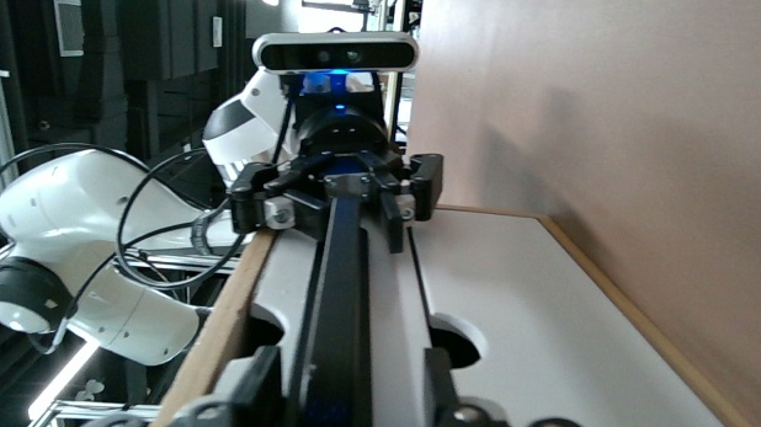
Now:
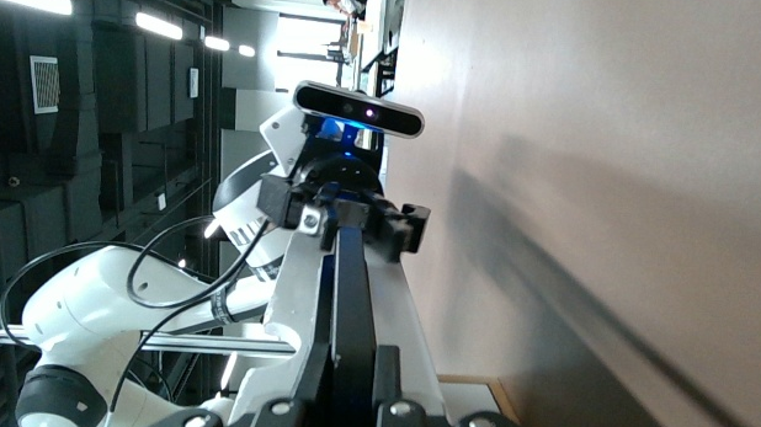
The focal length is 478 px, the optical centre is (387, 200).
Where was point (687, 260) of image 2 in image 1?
out of view
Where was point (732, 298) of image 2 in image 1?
out of view
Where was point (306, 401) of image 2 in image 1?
on the gripper
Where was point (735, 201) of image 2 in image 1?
out of view
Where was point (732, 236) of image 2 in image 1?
out of view
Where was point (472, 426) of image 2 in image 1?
on the gripper
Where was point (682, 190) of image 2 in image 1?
out of view
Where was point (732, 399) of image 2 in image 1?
out of view
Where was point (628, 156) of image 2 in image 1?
out of view
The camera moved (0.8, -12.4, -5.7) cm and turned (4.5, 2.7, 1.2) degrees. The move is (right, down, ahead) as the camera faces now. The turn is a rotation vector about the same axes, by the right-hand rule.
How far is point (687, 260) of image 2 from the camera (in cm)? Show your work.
Same point in image 1: out of view, so can't triangulate
Depth ≈ 21.4 cm
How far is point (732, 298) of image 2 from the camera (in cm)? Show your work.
Same point in image 1: out of view, so can't triangulate
Depth ≈ 18.9 cm
